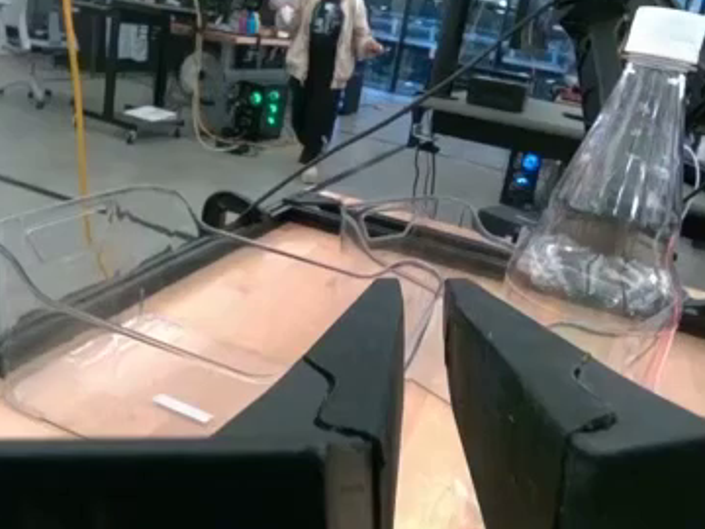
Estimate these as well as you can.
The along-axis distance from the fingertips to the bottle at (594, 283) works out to 15.4 cm.
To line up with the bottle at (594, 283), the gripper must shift right.
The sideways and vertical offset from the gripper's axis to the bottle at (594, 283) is 9.3 cm to the right and 8.0 cm down.
